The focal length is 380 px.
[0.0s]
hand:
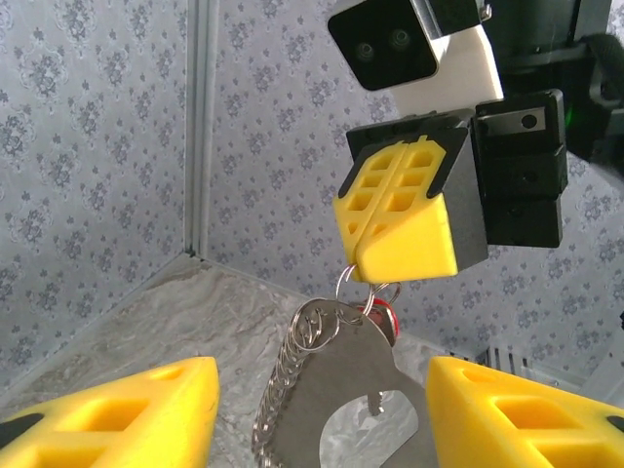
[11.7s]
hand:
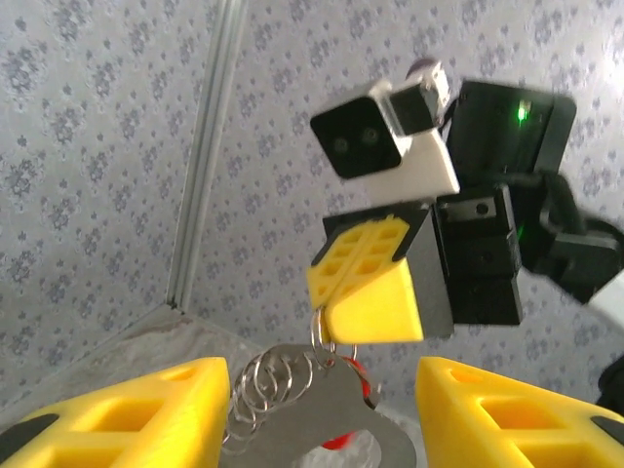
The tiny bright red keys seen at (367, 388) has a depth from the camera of 134 millimetres.
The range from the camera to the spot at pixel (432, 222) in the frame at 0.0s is 139 millimetres.
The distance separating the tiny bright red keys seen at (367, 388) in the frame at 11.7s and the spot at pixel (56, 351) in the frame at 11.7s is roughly 704 millimetres.
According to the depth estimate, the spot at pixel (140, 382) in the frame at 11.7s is 76 millimetres from the camera.
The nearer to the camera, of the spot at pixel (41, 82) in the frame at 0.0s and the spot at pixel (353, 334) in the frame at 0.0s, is the spot at pixel (353, 334) in the frame at 0.0s.
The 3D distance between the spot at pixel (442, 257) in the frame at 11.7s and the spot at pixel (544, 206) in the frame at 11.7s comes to 107 millimetres.
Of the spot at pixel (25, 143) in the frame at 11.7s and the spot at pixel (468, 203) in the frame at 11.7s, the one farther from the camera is the spot at pixel (25, 143) in the frame at 11.7s.
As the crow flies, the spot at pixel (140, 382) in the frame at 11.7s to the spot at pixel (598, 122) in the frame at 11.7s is 745 millimetres.
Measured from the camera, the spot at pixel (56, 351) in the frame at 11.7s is 646 millimetres away.
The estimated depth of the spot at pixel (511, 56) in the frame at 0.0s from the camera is 211 millimetres.
